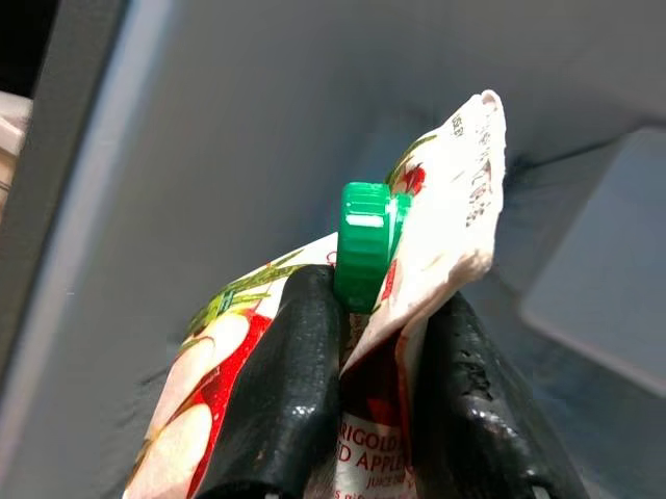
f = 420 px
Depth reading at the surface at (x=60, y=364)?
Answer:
0.154 m
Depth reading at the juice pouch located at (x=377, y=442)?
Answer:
0.069 m
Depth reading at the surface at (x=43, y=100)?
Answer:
0.124 m
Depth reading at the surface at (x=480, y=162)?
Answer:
0.071 m
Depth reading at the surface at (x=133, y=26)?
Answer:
0.118 m
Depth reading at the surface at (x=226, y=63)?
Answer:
0.156 m
